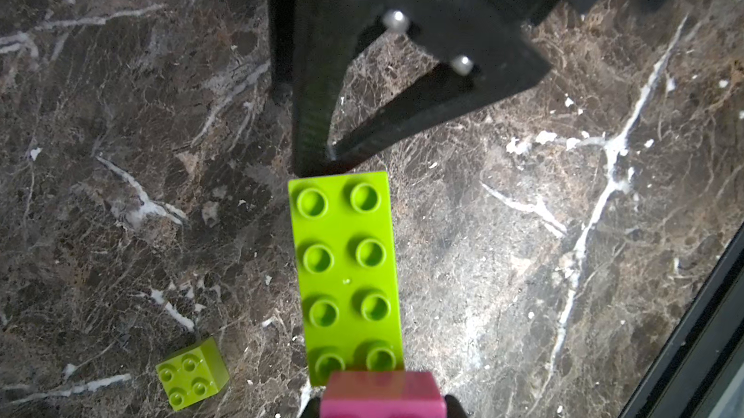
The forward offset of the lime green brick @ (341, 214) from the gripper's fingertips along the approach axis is 3 cm.
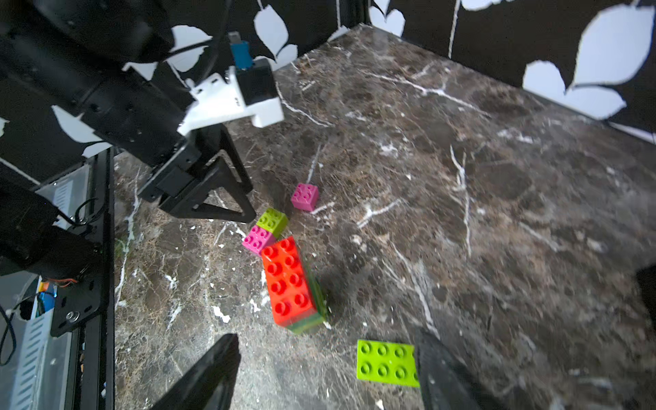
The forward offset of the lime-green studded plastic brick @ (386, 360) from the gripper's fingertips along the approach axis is 8 cm.
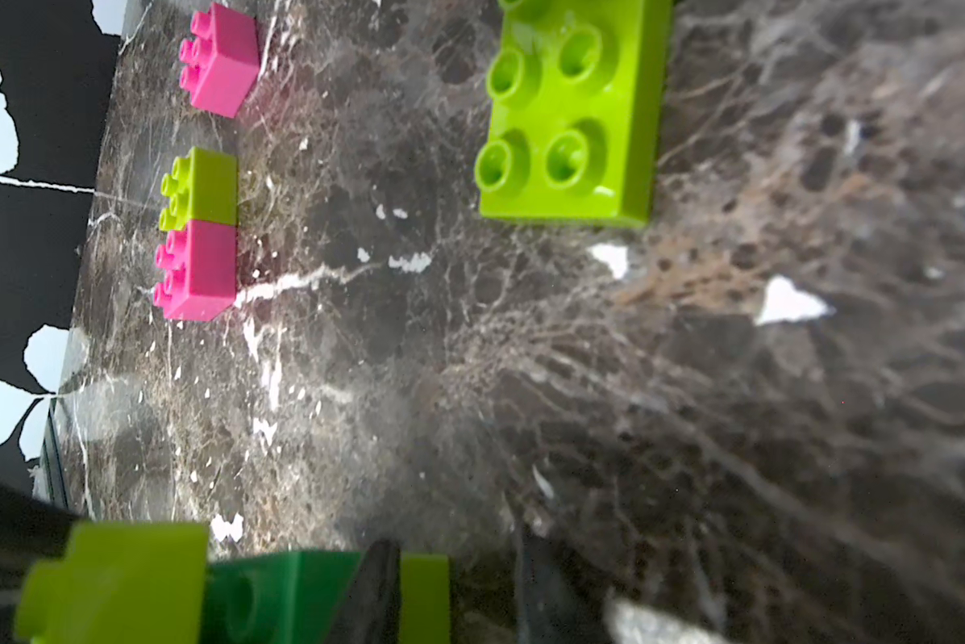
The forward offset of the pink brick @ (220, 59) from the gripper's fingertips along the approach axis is 17 cm.
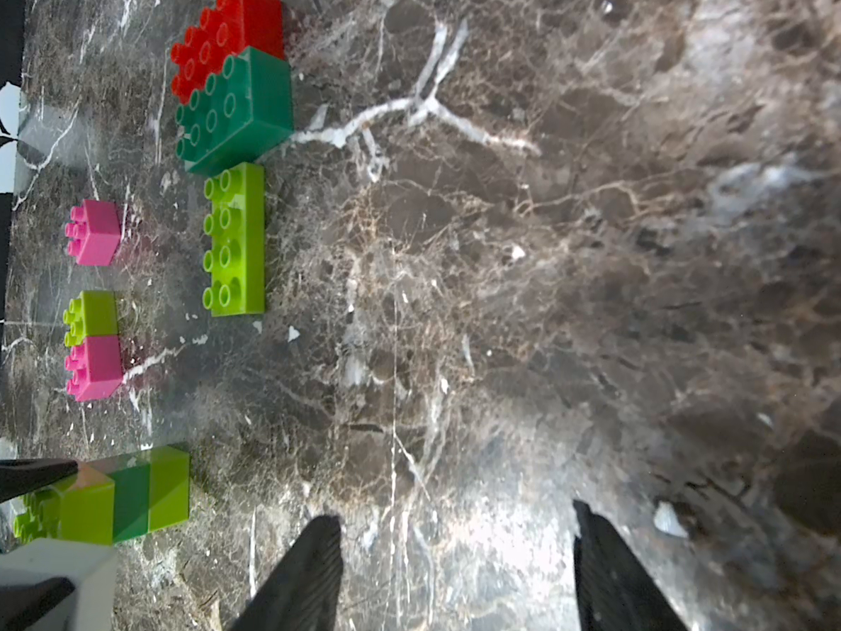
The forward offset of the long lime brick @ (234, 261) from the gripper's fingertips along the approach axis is 13 cm.
